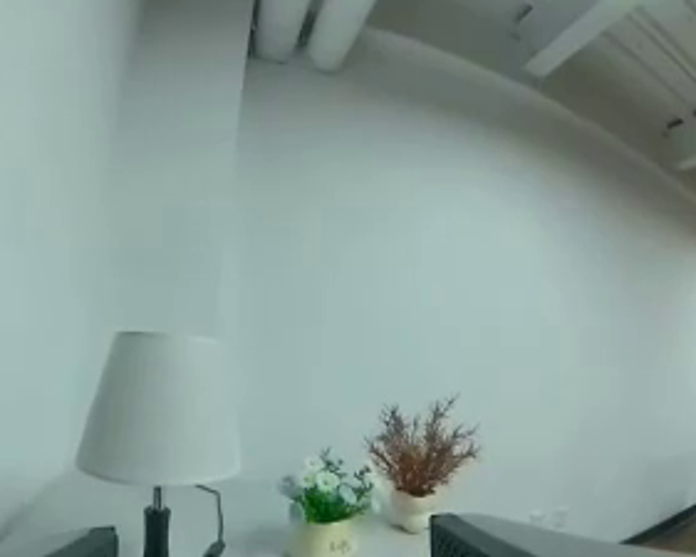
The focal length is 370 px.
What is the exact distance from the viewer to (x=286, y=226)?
4.309 ft

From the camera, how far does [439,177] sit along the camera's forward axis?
1610 mm

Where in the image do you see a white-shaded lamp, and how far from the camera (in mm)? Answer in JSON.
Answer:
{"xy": [159, 414], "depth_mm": 333}

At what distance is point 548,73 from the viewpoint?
6.047 ft

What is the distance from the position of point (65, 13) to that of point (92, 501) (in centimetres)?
98.3

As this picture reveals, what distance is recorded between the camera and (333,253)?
4.456 ft

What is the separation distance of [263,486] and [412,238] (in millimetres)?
1052

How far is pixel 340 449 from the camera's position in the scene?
48.18 inches

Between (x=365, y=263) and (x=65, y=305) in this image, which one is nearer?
(x=65, y=305)

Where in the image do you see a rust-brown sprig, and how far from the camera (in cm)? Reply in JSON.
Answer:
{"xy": [424, 446], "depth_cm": 70.8}

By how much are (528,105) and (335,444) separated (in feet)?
6.477

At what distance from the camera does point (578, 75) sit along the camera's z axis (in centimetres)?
209.2

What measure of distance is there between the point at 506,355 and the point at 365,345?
671 millimetres

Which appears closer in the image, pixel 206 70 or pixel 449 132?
pixel 206 70

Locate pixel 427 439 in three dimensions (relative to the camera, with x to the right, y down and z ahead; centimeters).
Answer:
(17.1, 32.5, 72.9)

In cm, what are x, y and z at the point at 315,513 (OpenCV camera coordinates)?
(-3.9, 36.8, 51.5)

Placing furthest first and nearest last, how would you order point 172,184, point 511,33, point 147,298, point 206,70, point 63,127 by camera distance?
1. point 511,33
2. point 206,70
3. point 172,184
4. point 147,298
5. point 63,127

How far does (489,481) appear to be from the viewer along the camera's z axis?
1441 millimetres

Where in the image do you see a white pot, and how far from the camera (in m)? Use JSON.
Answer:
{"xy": [412, 503], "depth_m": 0.671}

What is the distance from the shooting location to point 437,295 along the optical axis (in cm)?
148.9
